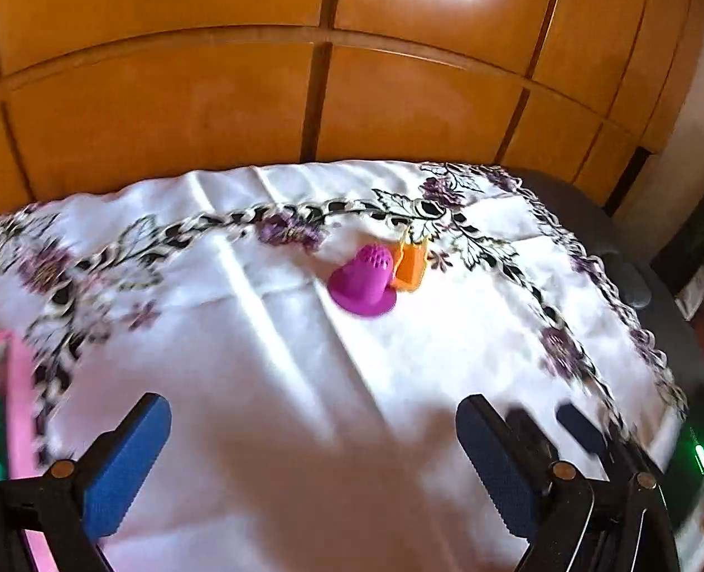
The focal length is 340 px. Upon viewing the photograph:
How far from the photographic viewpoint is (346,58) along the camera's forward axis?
0.35 meters

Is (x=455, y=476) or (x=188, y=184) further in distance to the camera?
(x=188, y=184)

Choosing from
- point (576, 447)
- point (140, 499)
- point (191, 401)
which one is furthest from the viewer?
point (576, 447)

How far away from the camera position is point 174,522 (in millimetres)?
131

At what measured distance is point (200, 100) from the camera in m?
0.32

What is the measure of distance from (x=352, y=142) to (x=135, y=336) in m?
0.38

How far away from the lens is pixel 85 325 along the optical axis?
0.19m

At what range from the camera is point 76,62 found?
208 mm

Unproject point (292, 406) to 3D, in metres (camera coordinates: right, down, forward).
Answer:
(-0.035, 0.073, 0.197)

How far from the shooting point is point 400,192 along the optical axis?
38.7 centimetres

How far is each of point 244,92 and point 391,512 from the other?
419mm

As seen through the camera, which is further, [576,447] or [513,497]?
[576,447]

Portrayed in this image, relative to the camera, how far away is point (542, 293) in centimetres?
33.3

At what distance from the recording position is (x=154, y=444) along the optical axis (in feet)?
0.27

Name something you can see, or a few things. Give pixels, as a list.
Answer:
- pink box (19, 397)

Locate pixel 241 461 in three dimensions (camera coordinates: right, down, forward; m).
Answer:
(-0.060, 0.098, 0.166)

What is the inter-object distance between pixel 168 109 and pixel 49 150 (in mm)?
156

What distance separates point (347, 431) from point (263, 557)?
91 millimetres
